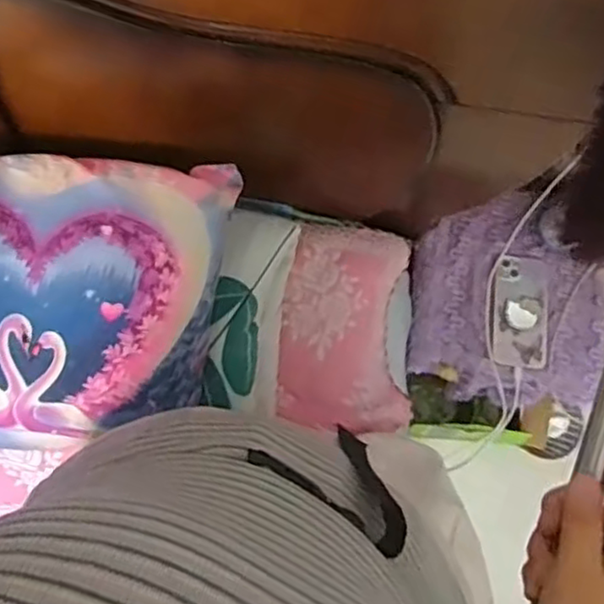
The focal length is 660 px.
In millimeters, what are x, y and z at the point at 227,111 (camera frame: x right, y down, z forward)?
(-85, -218, 733)

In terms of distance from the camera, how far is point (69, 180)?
2.162ft

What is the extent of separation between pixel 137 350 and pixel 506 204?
66.7 cm

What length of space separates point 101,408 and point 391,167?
461 millimetres

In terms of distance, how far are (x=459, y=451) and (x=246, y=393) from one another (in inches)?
19.34

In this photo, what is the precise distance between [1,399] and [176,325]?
20.1cm

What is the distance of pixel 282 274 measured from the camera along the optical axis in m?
0.837

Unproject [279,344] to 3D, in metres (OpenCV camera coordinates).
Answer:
(-0.032, 0.053, 0.892)

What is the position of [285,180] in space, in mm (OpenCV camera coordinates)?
(-21, -161, 860)

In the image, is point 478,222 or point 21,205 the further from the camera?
point 478,222

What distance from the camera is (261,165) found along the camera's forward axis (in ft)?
2.719

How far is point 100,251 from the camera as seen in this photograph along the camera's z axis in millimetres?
642

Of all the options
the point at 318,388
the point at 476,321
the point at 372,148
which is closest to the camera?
the point at 372,148

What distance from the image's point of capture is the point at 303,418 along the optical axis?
91.5 centimetres

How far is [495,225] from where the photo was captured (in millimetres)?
1049

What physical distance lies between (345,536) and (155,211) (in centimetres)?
37.9

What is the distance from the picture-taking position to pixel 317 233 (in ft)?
2.975

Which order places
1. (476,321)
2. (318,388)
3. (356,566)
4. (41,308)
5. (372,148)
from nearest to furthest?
(356,566) → (41,308) → (372,148) → (318,388) → (476,321)

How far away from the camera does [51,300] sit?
2.102 feet

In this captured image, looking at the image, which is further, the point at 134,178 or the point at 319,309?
the point at 319,309

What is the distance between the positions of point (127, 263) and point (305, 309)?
12.20 inches

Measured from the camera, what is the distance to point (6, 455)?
90.6 centimetres

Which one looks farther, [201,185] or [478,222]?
[478,222]
